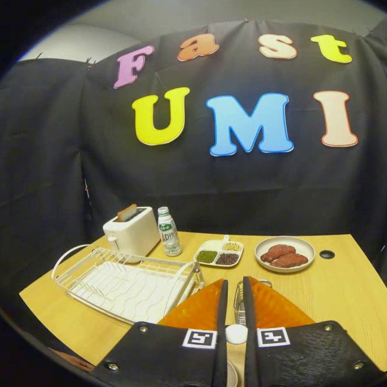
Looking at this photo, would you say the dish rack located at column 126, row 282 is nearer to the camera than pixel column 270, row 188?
Yes

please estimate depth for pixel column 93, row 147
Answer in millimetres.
~973 mm

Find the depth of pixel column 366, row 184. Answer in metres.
~0.569 m

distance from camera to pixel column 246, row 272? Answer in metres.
~0.512 m

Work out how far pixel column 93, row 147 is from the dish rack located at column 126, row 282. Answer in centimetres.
~85.1 cm

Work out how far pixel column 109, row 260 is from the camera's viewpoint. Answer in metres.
~0.624 m

